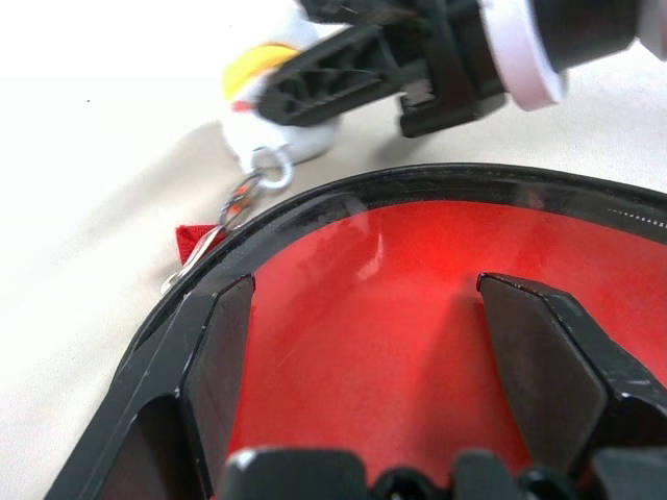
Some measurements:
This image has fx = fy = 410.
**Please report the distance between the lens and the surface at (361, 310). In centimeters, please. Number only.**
11.3

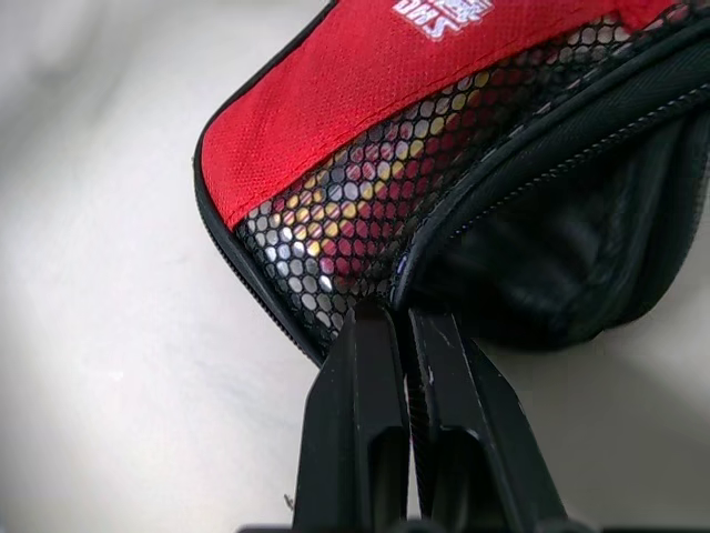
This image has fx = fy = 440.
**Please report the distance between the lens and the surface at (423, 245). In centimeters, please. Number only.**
9.1

